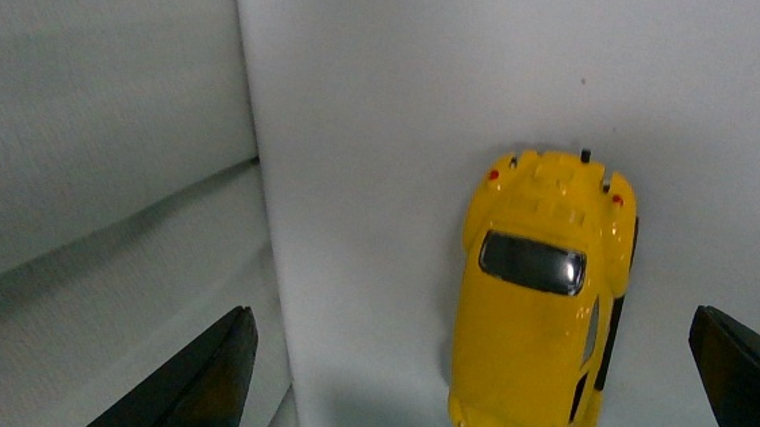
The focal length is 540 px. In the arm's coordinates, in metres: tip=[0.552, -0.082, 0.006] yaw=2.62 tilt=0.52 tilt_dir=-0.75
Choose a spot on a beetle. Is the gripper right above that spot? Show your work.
Beetle: at (538, 318)
Spot straight below the gripper: (530, 227)
Gap right in the picture ≈ 0.007 m
Gap up in the picture ≈ -0.019 m
Picture right, in the arm's axes = (cos(yaw), sin(yaw)) = (cos(2.62), sin(2.62)) = (-0.867, 0.498)
Picture up, in the arm's axes = (-sin(yaw), cos(yaw)) = (-0.498, -0.867)
Move = gap right * picture right + gap up * picture up = 0.007 * (-0.867, 0.498) + (-0.019) * (-0.498, -0.867) = (0.003, 0.020) m
New position = tip + move = (0.552, -0.082) + (0.003, 0.020) = (0.555, -0.062) m
Length of the move = sqrt(0.003^2 + 0.020^2) = 0.02022 m
Lined up (within 0.02 m)? 0.02022 >= 0.02, so no
